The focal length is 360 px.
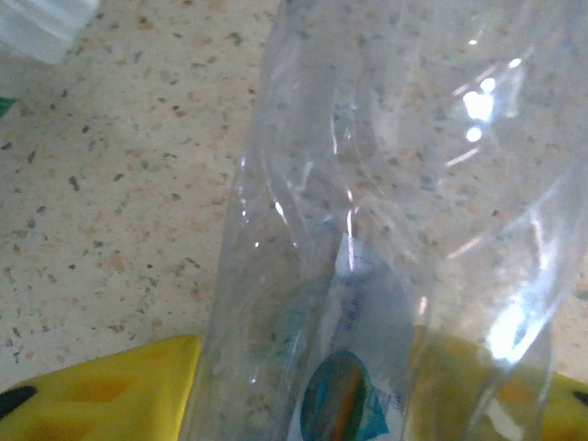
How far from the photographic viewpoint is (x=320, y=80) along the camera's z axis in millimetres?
90

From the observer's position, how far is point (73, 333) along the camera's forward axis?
99 mm

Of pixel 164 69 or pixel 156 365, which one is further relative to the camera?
pixel 164 69

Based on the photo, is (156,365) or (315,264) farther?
(315,264)

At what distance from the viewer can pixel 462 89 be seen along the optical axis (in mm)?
88

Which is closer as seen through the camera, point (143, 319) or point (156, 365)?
point (156, 365)

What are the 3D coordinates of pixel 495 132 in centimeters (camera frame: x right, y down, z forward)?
(5.0, -2.2, 8.8)

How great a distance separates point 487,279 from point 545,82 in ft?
0.17

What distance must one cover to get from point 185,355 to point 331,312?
1.47 inches

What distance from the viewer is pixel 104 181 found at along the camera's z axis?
9.6 centimetres

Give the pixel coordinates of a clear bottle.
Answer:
(386, 184)

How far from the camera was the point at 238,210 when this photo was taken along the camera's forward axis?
9.3cm

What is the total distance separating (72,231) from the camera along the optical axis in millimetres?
97

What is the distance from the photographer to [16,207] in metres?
0.10

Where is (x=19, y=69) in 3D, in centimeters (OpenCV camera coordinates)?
(-7.4, -4.1, 9.6)

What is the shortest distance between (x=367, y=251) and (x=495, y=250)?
0.106ft

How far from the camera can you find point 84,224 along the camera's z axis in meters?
0.10

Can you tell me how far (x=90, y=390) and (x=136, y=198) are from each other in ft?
0.16
